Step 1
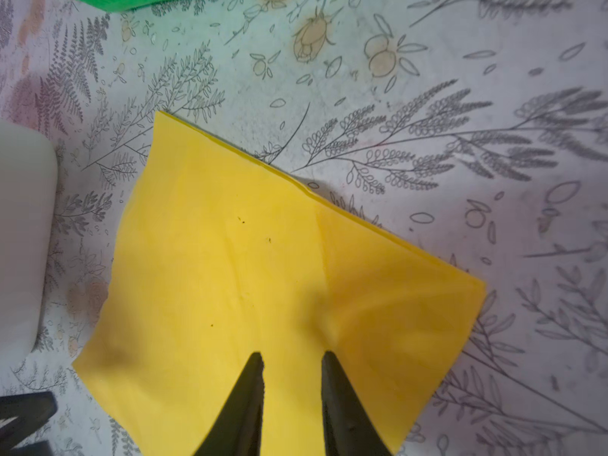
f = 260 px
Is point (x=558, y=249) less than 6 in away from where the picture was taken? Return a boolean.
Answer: true
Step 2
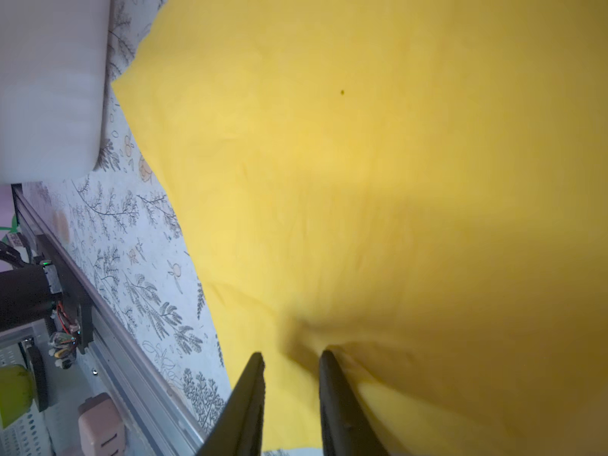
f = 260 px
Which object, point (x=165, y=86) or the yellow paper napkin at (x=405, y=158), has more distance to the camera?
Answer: point (x=165, y=86)
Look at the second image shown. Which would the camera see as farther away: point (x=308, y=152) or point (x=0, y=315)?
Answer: point (x=0, y=315)
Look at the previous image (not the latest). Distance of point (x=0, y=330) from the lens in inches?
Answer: 8.5 in
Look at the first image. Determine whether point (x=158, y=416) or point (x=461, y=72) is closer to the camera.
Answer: point (x=461, y=72)
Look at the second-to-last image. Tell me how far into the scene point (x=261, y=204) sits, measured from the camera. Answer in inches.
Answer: 5.0 in
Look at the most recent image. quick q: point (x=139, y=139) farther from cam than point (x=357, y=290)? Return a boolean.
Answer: true
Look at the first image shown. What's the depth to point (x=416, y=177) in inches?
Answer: 3.9 in
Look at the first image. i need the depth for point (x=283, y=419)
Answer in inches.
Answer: 4.8 in
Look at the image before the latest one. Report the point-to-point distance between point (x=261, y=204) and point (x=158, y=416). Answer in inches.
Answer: 5.7 in
